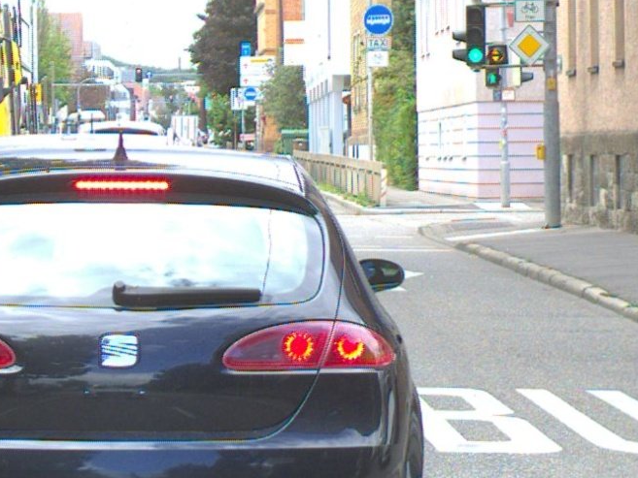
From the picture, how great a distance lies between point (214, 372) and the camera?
354 inches

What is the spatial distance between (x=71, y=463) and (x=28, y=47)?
45.6 metres

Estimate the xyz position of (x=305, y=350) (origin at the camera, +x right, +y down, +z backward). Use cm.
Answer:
(-4, 30, -904)

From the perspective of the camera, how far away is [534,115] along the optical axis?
60.3 m

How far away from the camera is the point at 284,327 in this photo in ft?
29.6

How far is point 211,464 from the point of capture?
8882 millimetres

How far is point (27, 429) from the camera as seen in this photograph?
8908mm

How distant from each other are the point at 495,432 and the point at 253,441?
8.29 metres

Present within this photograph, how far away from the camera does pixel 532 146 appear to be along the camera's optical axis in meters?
60.3

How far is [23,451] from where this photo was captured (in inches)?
349

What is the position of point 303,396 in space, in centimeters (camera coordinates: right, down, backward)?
(-4, 42, -899)

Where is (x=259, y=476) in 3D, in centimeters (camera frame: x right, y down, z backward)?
(-16, 63, -888)

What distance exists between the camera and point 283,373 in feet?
29.5

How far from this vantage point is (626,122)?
44066mm
